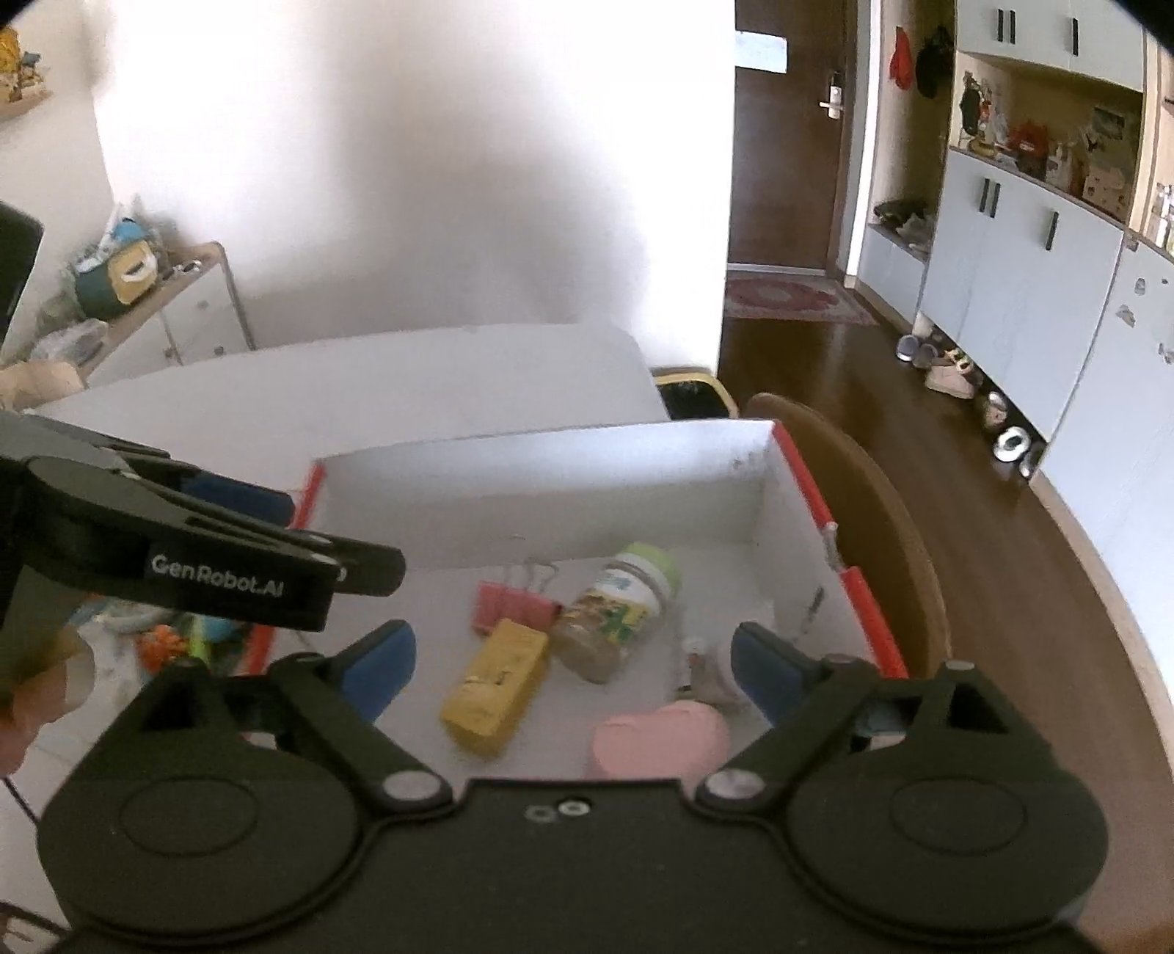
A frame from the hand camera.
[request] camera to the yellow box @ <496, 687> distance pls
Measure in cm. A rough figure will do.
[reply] 28 centimeters
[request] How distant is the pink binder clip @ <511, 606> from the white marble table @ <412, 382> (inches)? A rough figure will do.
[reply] 13 inches
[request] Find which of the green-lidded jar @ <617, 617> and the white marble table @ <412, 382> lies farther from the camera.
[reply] the white marble table
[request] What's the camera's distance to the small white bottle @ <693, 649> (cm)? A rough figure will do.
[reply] 31 centimeters
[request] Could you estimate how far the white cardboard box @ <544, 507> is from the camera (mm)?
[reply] 347 millimeters
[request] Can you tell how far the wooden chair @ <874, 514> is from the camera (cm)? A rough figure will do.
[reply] 36 centimeters
